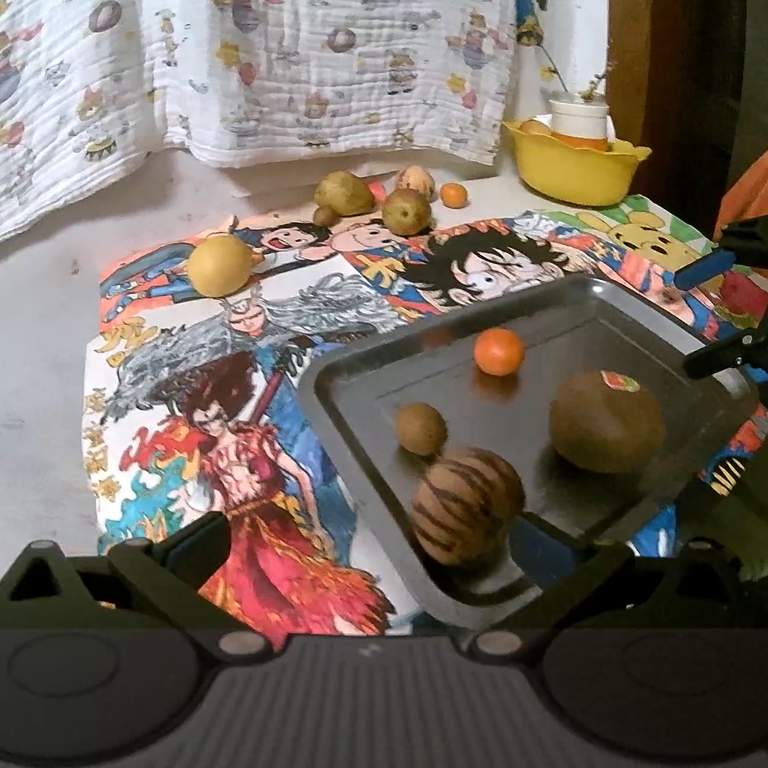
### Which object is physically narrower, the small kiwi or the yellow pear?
small kiwi

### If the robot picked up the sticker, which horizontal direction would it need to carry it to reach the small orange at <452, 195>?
left

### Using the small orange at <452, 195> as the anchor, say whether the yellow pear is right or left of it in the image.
left

